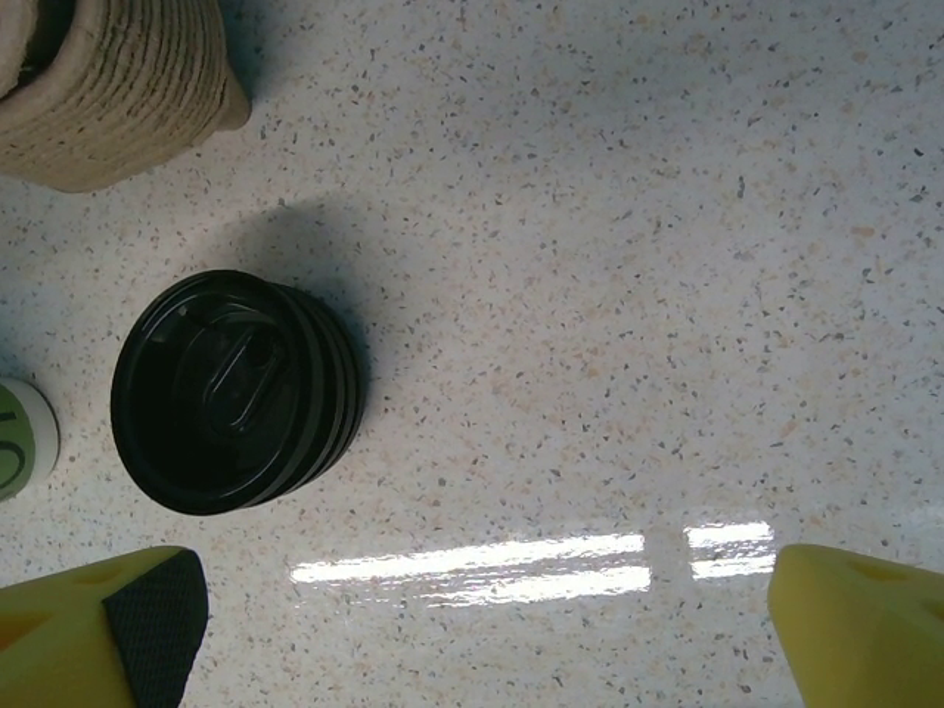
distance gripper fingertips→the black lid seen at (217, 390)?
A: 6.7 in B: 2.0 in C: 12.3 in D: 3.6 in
A
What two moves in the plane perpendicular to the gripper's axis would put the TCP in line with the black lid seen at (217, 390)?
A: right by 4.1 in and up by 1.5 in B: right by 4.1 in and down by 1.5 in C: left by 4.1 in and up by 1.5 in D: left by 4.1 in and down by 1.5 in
D
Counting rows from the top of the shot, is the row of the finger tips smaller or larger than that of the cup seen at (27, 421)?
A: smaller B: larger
B
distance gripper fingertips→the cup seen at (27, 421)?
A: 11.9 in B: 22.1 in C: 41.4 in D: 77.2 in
A
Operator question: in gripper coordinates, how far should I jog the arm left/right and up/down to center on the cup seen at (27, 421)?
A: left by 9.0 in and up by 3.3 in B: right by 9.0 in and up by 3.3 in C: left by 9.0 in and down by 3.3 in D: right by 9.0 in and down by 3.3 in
C
